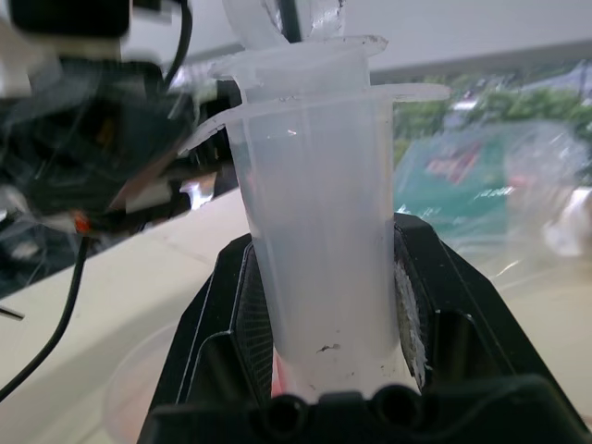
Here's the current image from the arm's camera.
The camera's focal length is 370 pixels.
The surface at (x=168, y=202) is how far from the camera?
About 12.7 cm from the camera.
Give the range difference of the surface at (x=61, y=192) relative to the surface at (x=346, y=169).
The surface at (x=61, y=192) sits 2.1 cm further back.
Is the surface at (x=203, y=338) more remote from the camera than the surface at (x=96, y=161)?
No
What's the z-distance of the surface at (x=527, y=233) from the camera?
I'd say 34.6 cm.
